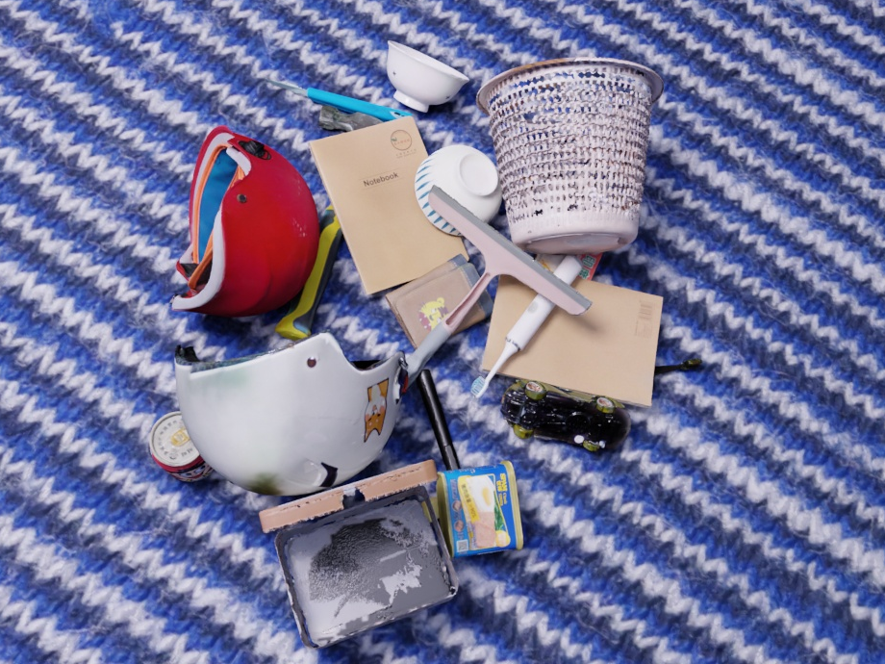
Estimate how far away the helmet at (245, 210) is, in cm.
103.6
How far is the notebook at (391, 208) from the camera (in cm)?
112.6
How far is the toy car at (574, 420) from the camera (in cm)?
106.3
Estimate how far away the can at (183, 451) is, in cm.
98.5
